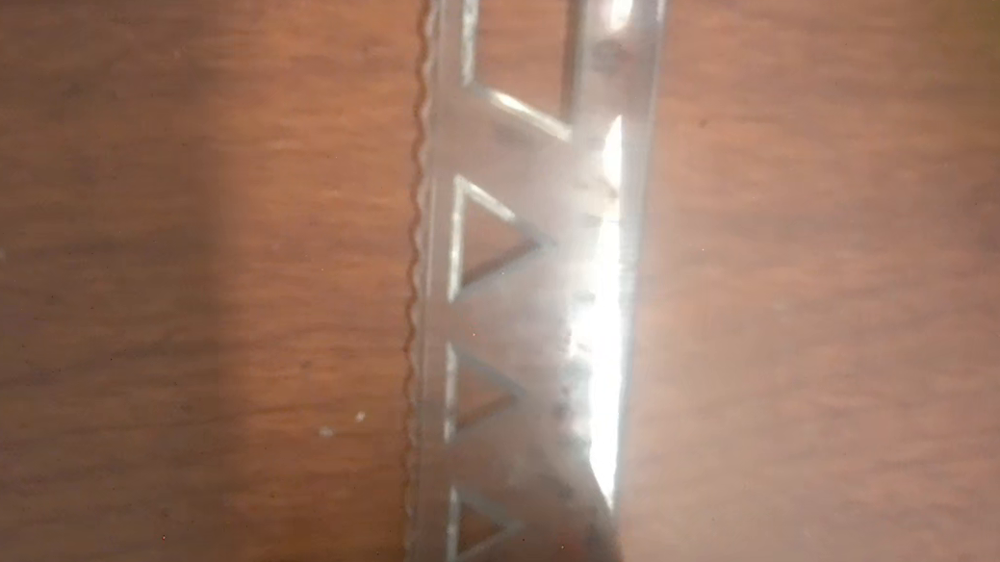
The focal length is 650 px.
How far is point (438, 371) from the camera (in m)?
0.088
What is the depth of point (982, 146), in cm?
9.0
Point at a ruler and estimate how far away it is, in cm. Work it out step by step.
Location: (532, 173)
Opposite edges: (417, 229), (639, 239)
Size in the image = sqrt((639 - 417)^2 + (239 - 229)^2) = 222 px
Physical size: about 3.0 cm
Depth = focal length * physical size / size in the image = 650 * 3.0 / 222 = 8.8 cm
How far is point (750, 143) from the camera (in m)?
0.089
